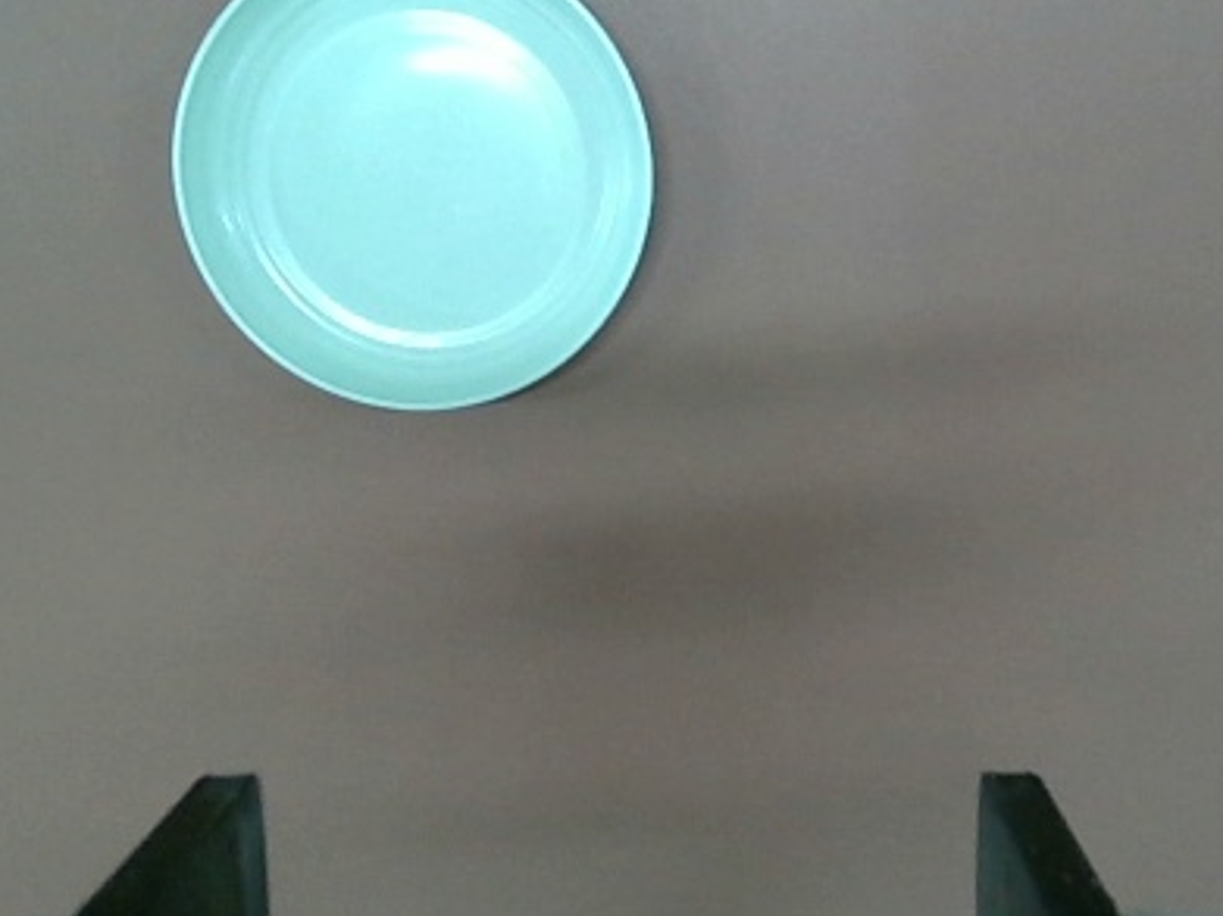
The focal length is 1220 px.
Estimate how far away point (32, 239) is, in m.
0.528
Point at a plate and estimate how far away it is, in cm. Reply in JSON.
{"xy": [411, 157], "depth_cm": 51.5}
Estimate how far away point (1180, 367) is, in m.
0.537
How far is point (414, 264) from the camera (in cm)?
52.2
